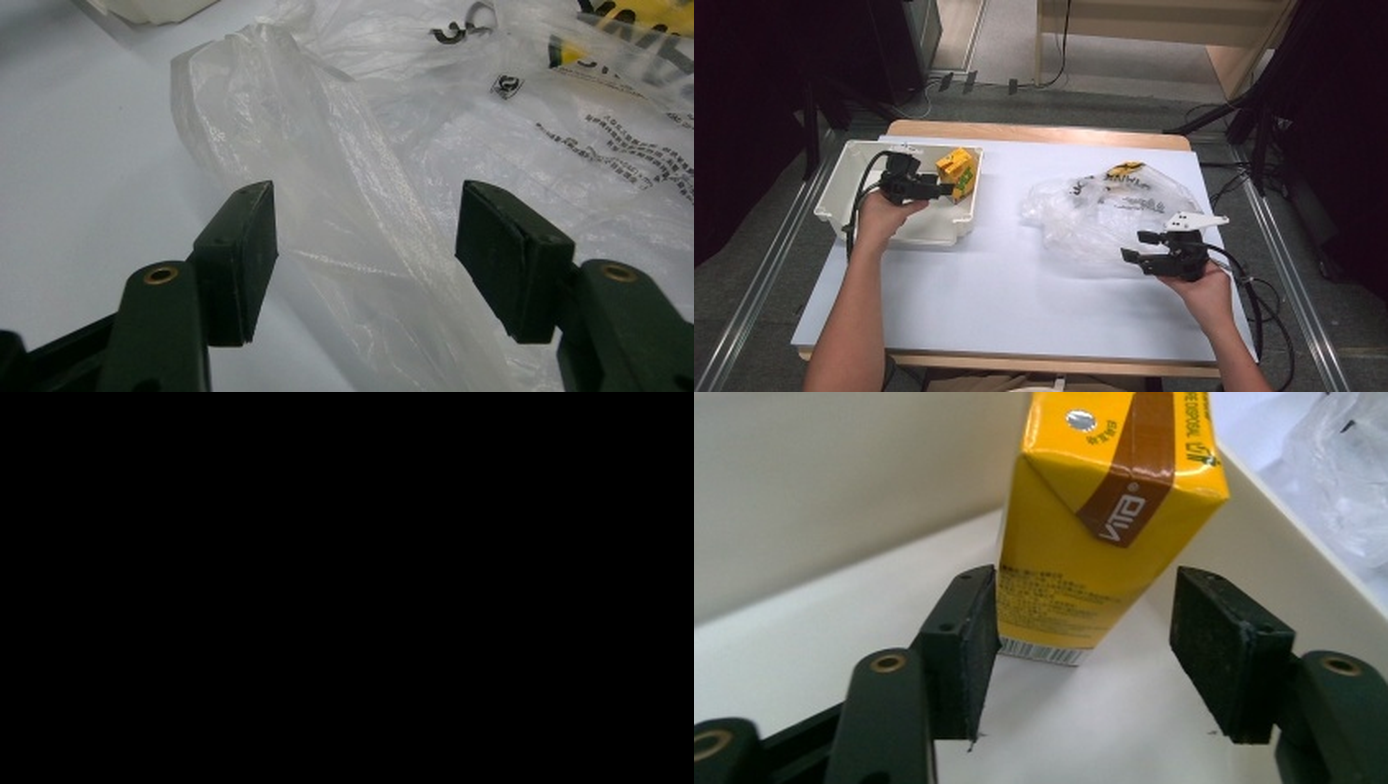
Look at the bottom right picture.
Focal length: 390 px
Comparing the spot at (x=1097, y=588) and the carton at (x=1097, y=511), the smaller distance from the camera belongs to the carton at (x=1097, y=511).
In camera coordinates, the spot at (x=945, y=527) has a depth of 7.4 inches.
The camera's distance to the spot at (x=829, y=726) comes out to 2.7 inches.
